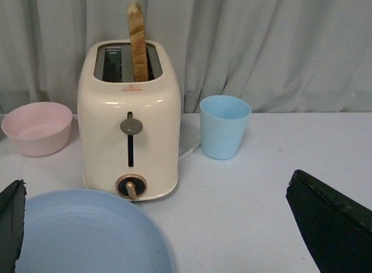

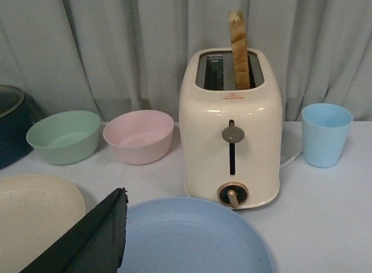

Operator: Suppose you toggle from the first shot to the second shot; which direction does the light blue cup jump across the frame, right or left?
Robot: Right
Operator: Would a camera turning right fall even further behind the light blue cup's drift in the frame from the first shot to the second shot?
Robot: No
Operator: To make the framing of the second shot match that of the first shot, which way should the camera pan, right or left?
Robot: Right
